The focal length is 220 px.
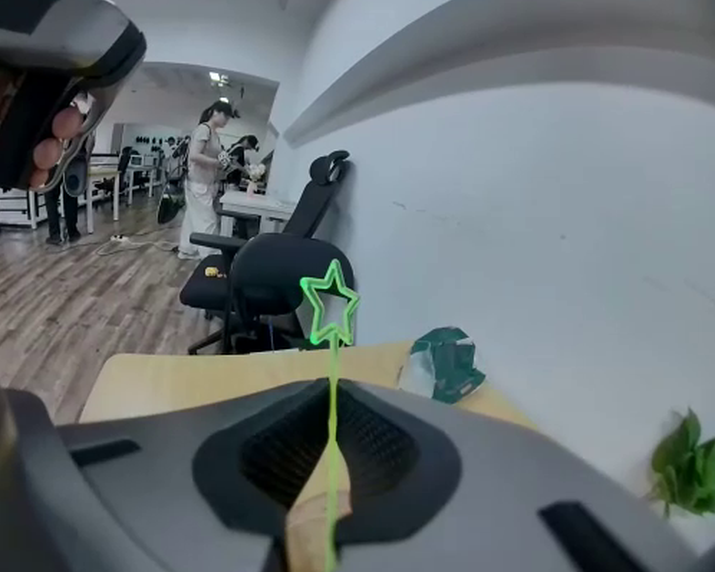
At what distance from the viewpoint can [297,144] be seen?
2.015 m

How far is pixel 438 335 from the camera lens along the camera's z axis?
32.6 cm

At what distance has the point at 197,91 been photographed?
294.2 centimetres

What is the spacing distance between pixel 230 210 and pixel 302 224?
592mm

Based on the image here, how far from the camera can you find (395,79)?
0.655 m

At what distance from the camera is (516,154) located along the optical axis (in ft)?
1.147

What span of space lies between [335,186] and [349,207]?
0.452 ft

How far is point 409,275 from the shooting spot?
2.022 ft

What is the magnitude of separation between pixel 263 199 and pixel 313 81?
1016mm

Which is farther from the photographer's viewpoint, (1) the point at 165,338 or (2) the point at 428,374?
(1) the point at 165,338

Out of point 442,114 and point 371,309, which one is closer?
point 442,114

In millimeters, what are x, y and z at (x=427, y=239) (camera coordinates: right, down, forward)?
(188, -123, 566)

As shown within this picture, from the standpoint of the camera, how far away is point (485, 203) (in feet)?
1.376

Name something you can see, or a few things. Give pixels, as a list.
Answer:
- star stick [330,339]

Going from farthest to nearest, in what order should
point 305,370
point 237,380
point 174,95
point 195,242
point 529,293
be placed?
1. point 174,95
2. point 195,242
3. point 529,293
4. point 305,370
5. point 237,380

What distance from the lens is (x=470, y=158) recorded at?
444 mm

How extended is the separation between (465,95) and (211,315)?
5.471ft

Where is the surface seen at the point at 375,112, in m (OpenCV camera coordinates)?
(0.096, -0.752, 0.791)
